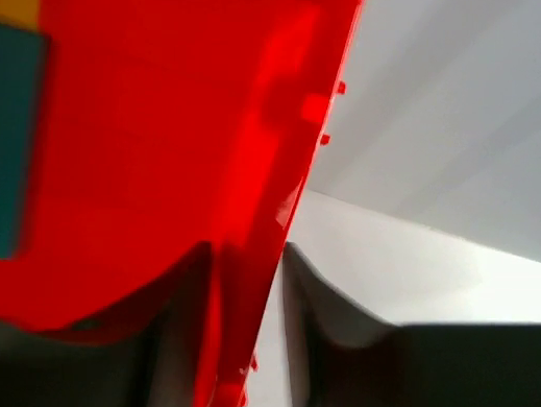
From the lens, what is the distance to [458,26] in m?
0.447

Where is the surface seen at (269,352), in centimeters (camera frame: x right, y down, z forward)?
(-0.2, 21.6, 59.2)

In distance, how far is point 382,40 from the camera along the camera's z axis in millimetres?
472

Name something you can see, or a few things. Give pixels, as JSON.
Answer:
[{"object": "red plastic bin", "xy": [137, 103]}]

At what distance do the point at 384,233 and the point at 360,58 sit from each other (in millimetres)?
363

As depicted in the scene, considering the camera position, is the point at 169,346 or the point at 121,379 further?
the point at 169,346

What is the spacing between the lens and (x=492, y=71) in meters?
0.490

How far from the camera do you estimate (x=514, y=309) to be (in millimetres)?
778

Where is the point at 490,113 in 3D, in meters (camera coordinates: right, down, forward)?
(0.292, -0.120, 0.544)

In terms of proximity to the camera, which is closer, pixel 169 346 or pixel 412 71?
pixel 169 346

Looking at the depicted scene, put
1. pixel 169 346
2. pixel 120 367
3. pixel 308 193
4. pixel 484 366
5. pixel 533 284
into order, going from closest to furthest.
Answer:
1. pixel 484 366
2. pixel 120 367
3. pixel 169 346
4. pixel 308 193
5. pixel 533 284

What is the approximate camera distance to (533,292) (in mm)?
814

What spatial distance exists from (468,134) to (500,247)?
359mm

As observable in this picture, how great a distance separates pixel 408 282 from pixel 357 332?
0.705 m

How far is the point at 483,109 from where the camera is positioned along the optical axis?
540mm

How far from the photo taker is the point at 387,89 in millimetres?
533

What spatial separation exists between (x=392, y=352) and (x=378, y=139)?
0.602m

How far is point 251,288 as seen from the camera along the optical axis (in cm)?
12.6
